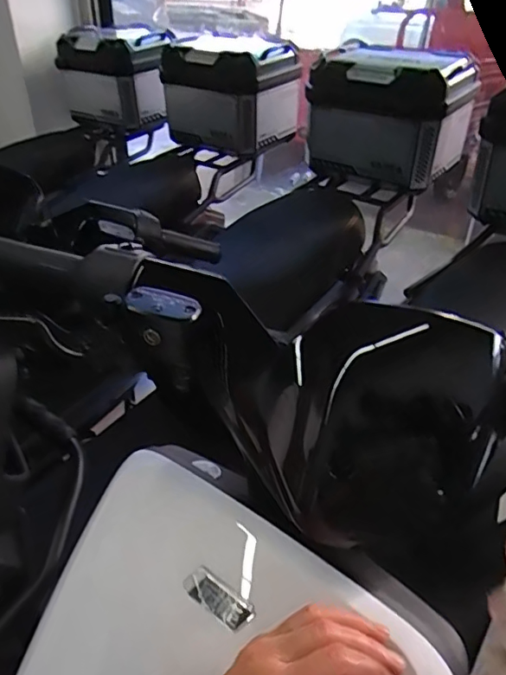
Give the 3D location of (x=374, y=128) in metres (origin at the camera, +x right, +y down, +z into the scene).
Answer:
(0.339, -0.582, 1.467)

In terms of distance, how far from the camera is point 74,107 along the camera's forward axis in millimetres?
2085

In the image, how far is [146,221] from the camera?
2.600ft

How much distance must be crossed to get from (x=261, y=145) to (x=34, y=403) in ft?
4.21

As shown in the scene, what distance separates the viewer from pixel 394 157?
1.47 meters

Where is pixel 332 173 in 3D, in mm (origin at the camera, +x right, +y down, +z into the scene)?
(244, -504, 1618)

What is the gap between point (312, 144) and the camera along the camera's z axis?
1.60 metres

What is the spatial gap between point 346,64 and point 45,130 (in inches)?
51.90

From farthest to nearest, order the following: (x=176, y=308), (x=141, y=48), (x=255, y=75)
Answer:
(x=141, y=48) > (x=255, y=75) > (x=176, y=308)

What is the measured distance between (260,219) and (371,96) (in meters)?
0.45

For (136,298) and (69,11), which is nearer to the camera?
(136,298)

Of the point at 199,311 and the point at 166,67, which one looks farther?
the point at 166,67

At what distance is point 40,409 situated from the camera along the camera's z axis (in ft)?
2.65

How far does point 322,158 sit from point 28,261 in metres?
1.32

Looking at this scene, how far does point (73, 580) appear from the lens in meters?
0.48

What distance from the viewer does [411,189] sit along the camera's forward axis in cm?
147.4

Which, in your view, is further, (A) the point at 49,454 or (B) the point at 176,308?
(A) the point at 49,454

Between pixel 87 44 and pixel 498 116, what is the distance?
164.8 cm

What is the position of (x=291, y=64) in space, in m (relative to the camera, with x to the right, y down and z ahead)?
(0.124, -0.891, 1.707)

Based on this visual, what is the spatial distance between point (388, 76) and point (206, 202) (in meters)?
0.62

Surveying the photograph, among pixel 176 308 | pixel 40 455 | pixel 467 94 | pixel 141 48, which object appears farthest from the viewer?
pixel 141 48

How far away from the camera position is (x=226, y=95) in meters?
1.71

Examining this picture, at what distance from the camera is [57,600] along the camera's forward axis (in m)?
0.47
